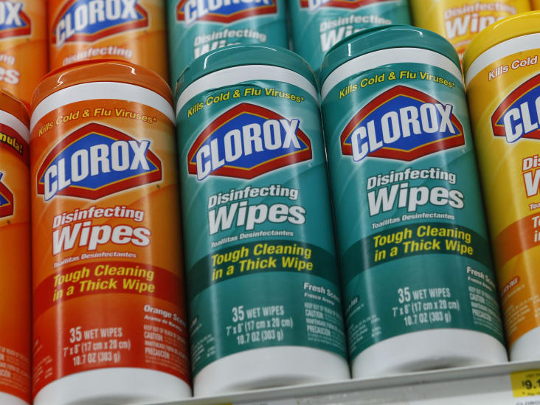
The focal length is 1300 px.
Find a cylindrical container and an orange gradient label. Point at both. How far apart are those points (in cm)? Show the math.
Cylindrical container: at (409, 206), depth ≈ 74.5 cm
Orange gradient label: at (105, 233), depth ≈ 74.3 cm
Difference across the image ≈ 17.4 cm
Depth difference = 74.5 - 74.3 = 0.2 cm
Straight-line distance = √(difference across the image² + depth difference²) = √(17.4² + 0.2²) = 17.4 cm
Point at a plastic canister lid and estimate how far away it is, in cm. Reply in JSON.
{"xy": [243, 59], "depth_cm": 78.8}
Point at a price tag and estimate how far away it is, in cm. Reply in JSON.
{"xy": [538, 382], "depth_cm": 70.9}
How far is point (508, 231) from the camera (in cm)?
76.2
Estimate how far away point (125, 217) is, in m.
0.749
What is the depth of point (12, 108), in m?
0.805
